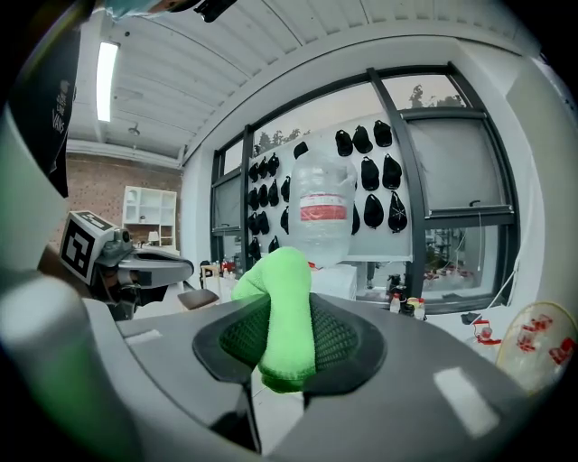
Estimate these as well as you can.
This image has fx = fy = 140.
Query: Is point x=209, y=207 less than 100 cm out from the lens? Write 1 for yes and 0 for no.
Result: 0
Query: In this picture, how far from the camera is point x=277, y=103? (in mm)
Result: 1347 mm.
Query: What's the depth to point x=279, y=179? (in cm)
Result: 142.8 cm.
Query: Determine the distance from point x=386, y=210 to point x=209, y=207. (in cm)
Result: 247.8 cm.
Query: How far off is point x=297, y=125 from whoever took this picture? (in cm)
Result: 132.8 cm.
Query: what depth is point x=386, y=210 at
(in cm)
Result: 87.3 cm.
